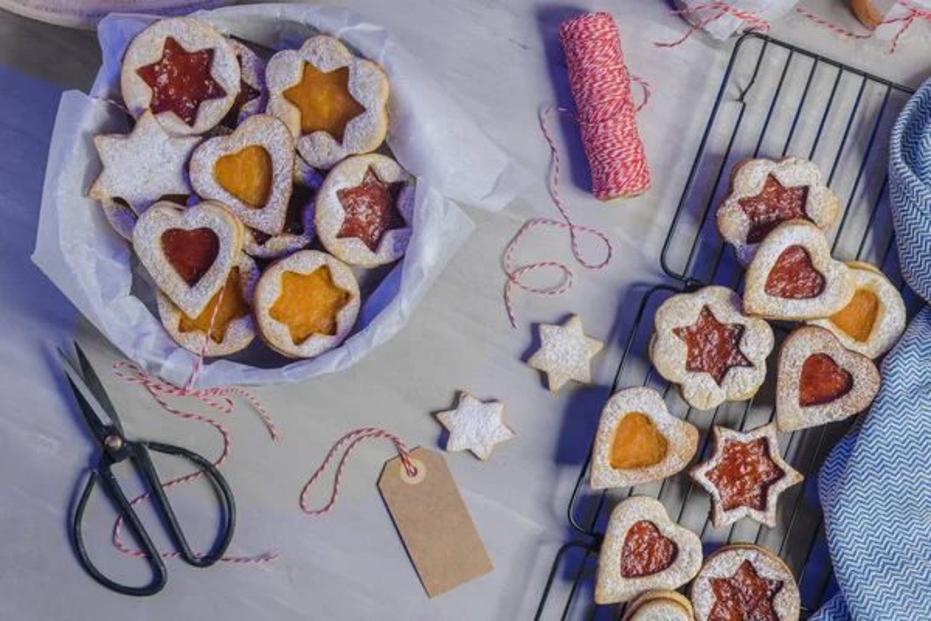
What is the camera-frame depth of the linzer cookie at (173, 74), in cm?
67.1
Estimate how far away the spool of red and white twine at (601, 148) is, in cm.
68.2
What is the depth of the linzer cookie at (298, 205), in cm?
69.2
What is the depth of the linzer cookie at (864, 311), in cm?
69.3
